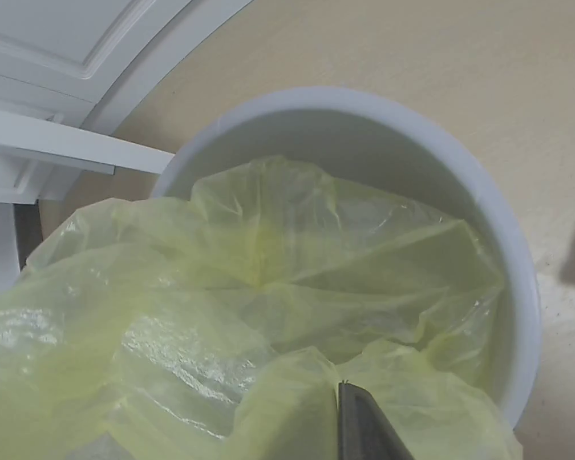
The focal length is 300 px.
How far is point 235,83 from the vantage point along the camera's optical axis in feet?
1.506

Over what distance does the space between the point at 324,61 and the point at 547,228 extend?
35.8 cm

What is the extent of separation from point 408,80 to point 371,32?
94mm

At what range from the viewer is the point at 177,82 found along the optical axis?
52.9 centimetres

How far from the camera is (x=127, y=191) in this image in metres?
0.589

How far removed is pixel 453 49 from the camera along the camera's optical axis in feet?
0.978

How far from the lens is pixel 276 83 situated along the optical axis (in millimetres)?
420

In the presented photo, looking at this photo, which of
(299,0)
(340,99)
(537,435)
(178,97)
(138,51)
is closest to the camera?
(340,99)

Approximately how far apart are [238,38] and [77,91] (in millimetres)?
311

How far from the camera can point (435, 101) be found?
31.2cm

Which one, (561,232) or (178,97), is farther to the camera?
(178,97)

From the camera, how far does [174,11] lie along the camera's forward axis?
1.333ft

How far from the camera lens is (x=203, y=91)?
494 mm

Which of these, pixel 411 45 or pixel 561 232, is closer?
pixel 561 232

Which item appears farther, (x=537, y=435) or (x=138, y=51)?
(x=138, y=51)

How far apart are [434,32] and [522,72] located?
0.403 feet

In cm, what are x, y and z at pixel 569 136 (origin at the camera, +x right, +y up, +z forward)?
(31.3, 11.0, 23.5)

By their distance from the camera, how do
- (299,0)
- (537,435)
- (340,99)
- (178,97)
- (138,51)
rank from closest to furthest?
1. (340,99)
2. (537,435)
3. (299,0)
4. (138,51)
5. (178,97)

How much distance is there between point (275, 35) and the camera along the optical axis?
42.5 centimetres

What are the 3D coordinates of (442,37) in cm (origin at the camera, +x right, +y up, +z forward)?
(18.9, 24.8, 30.4)

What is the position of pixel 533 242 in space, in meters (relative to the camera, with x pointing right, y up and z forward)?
(0.269, -0.013, 0.258)

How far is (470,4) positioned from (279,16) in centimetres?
29.1

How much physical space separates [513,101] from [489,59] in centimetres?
6.2
